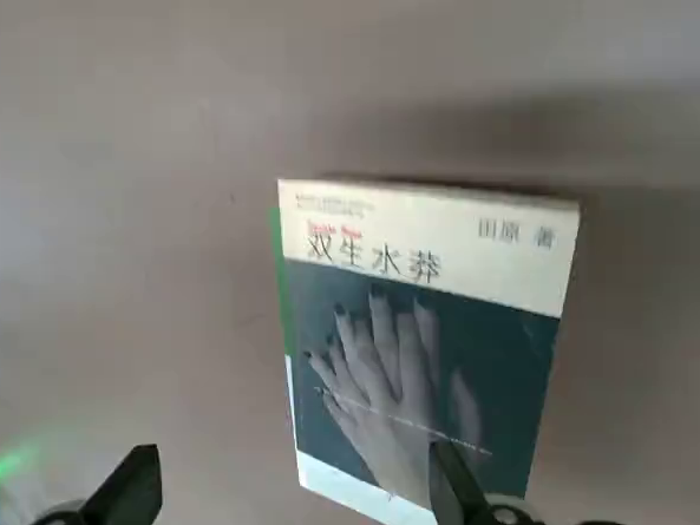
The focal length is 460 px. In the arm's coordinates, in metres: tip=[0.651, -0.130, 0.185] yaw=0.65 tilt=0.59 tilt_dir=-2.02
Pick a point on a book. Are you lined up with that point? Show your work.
Book: at (427, 353)
Going straight down, the gripper lands at: (424, 313)
Error right in the image ≈ 0.003 m
Error up in the image ≈ -0.025 m
Image right, in the arm's axes = (cos(yaw), sin(yaw)) = (cos(0.65), sin(0.65)) = (0.796, 0.605)
Image up, in the arm's axes = (-sin(yaw), cos(yaw)) = (-0.605, 0.796)
Move = error right · image right + error up · image up = 0.003 · (0.796, 0.605) + (-0.025) · (-0.605, 0.796) = (0.018, -0.018) m
Target = tip + move = (0.651, -0.130) + (0.018, -0.018) = (0.669, -0.148) m
Distance to move = √(0.018² + (-0.018)²) = 0.025 m
Lined up (within 0.02 m)? 0.025 ≥ 0.02, so no
